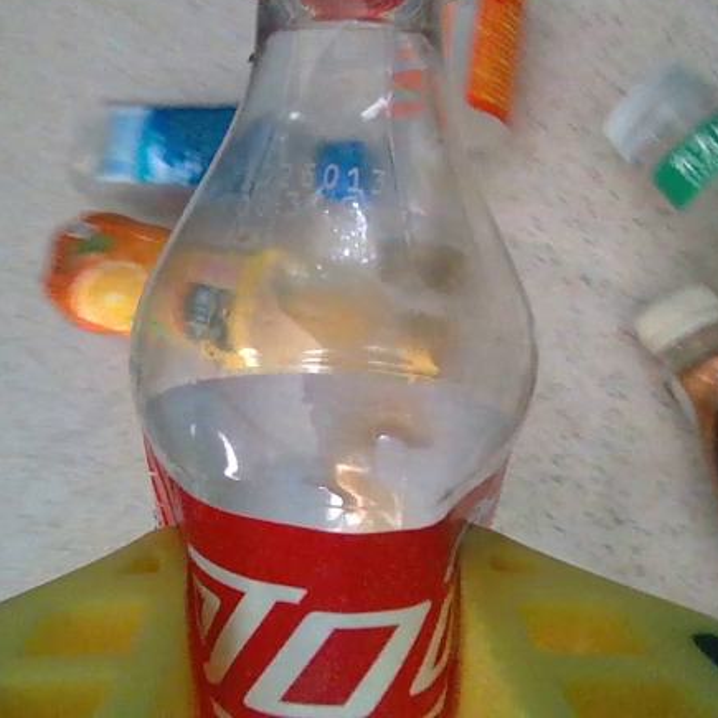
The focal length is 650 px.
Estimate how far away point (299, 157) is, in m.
0.08
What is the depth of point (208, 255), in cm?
8.1
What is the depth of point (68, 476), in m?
0.37
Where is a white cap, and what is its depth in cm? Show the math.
Location: (695, 306)
Endpoints: (668, 295), (690, 336)
Size in pixels = sqrt((690 - 668)^2 + (336 - 295)^2) = 47 px
Real size: about 1.8 cm
Depth = focal length * real size / size in pixels = 650 * 1.8 / 47 = 24.9 cm
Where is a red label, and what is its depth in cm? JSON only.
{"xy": [309, 623], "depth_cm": 6.7}
